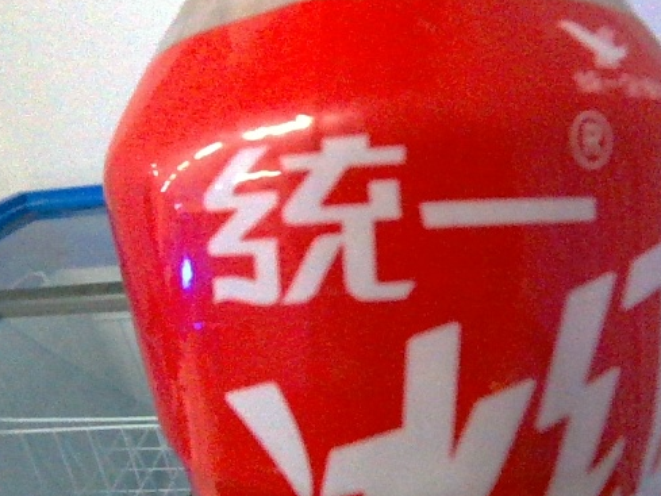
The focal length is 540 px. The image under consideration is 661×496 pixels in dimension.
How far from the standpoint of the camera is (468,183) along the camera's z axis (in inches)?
2.24

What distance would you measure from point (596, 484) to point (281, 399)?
0.041 m

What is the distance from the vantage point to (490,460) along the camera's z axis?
0.201 ft

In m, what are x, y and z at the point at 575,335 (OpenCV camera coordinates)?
(0.028, 0.010, 0.061)

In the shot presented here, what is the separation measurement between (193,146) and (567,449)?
0.057 metres

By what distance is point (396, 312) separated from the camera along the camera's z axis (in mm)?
57

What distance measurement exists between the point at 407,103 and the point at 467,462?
4.1 cm

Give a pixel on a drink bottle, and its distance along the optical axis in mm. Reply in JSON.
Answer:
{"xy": [421, 284], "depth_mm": 57}

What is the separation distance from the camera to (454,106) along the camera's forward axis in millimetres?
57

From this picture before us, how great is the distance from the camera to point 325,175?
0.057 m

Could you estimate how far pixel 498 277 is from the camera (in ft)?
0.189

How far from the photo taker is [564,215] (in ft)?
0.194

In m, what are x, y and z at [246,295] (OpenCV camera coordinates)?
(-0.009, 0.005, 0.059)

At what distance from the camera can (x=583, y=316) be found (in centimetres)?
6.1
